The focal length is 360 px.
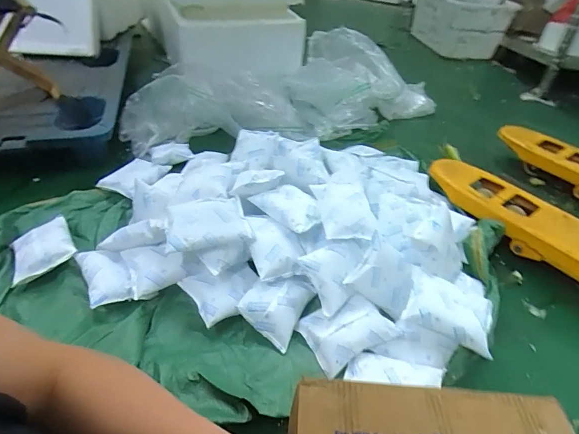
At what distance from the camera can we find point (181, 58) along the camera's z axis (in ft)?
3.659

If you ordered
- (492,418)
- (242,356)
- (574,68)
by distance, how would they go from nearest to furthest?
(492,418), (242,356), (574,68)

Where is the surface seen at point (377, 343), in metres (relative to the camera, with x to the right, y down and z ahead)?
(0.155, 0.221, 0.629)

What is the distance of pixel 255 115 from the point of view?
109.4cm

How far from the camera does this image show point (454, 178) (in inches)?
38.83

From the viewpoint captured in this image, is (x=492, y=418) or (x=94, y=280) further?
(x=94, y=280)

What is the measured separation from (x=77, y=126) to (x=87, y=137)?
0.161ft

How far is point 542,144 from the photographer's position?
3.755 feet

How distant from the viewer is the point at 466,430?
38.0 cm

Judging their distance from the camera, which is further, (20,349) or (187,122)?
(187,122)

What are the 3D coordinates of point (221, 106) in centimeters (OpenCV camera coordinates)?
(-19.8, -31.8, 103.0)

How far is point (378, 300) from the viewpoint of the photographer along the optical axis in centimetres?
67.9

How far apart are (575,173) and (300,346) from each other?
990 millimetres

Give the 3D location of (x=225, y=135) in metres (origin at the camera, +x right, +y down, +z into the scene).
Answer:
(-0.201, -0.256, 1.115)

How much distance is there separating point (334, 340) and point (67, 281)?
1.744ft

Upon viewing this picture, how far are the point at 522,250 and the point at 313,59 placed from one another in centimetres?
93.2

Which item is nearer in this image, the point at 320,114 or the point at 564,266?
the point at 564,266

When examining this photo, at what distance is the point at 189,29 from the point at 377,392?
1060 millimetres

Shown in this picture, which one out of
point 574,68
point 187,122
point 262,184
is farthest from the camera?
point 574,68

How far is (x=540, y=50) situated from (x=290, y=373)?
2.077 meters

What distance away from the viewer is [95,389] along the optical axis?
0.283m

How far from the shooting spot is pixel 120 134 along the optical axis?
105.8 centimetres

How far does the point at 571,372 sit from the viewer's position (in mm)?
664
